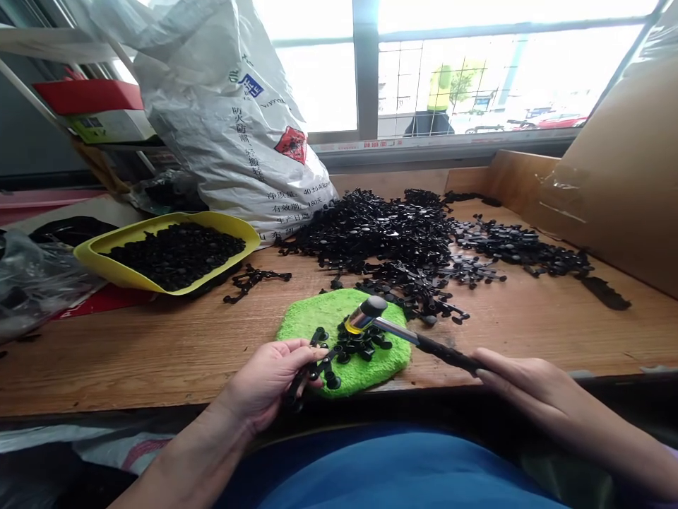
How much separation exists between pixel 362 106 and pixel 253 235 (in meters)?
0.626

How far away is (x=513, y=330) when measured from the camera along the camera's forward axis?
1.021 feet

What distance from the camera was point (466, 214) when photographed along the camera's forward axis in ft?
2.247

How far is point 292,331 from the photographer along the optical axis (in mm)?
320

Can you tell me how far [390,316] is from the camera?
0.324m

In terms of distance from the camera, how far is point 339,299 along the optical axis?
366 mm

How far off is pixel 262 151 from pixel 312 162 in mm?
139

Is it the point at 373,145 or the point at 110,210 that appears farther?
the point at 373,145

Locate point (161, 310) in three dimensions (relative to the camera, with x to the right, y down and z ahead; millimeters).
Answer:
(-329, 139, 428)

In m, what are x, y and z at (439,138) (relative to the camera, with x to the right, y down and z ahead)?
(0.340, -0.517, 0.737)

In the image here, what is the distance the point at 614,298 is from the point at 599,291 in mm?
21

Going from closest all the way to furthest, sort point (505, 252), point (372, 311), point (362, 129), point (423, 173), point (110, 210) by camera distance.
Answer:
point (372, 311) → point (505, 252) → point (110, 210) → point (362, 129) → point (423, 173)

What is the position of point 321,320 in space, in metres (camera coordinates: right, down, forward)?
(-0.025, 0.133, 0.333)

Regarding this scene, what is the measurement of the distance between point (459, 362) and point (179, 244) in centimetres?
59.5

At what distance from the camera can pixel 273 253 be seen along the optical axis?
56.8 cm

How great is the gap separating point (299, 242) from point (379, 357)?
40.0 centimetres

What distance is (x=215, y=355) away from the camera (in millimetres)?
332

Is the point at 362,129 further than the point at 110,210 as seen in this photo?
Yes

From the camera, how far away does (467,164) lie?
31.59 inches

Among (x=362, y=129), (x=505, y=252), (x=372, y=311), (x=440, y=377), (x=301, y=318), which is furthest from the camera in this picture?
(x=362, y=129)

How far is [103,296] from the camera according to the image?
1.565ft

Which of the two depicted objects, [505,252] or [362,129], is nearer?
[505,252]

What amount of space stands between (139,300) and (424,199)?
793 millimetres
